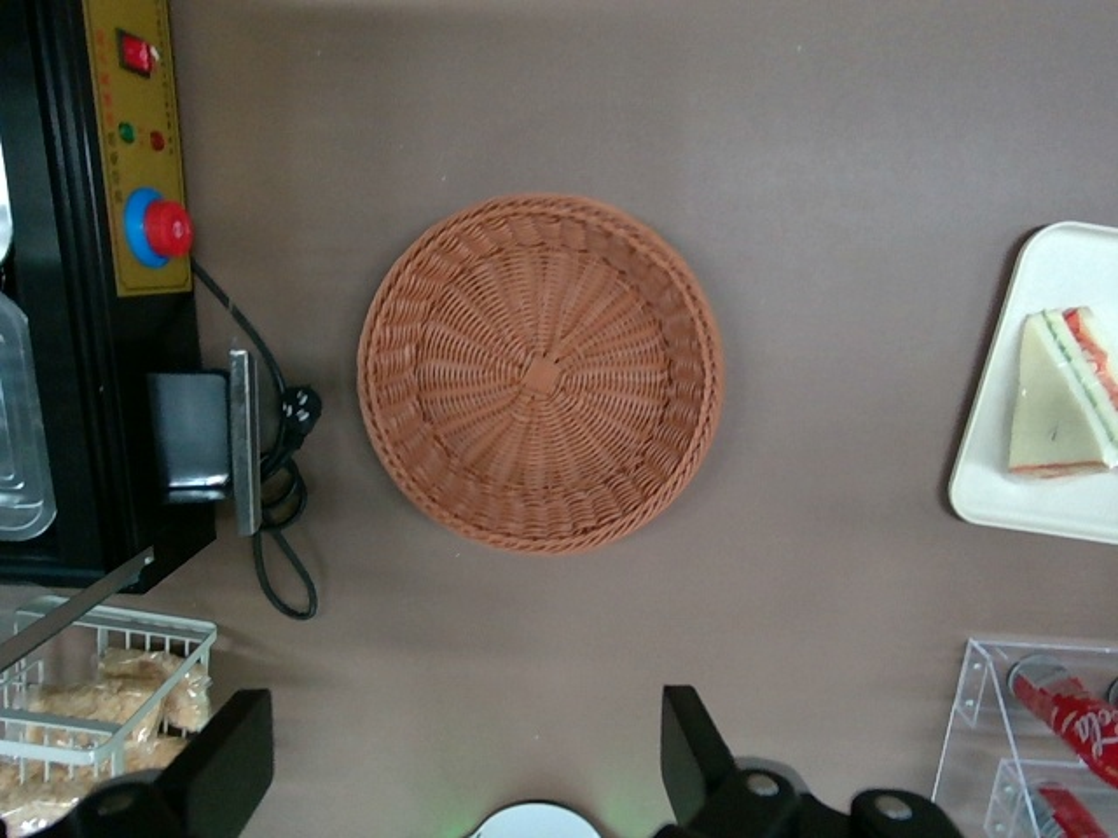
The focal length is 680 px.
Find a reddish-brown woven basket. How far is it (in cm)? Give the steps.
Location: (542, 350)
Opposite edges: (358, 373), (720, 373)
Size in pixels = 720 - 358 = 362 px
True size ~ 28.9 cm
Depth = focal length * true size / size in pixels = 680 * 28.9 / 362 = 54.3 cm
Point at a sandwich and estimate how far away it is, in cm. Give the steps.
Location: (1066, 411)
Opposite edges: (1063, 311), (1063, 475)
Size in pixels = 475 - 311 = 164 px
True size ~ 13.9 cm
Depth = focal length * true size / size in pixels = 680 * 13.9 / 164 = 57.6 cm
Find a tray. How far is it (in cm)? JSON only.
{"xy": [1066, 269], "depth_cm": 56.2}
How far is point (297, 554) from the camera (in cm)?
64.3
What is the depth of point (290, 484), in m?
0.617
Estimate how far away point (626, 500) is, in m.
0.581
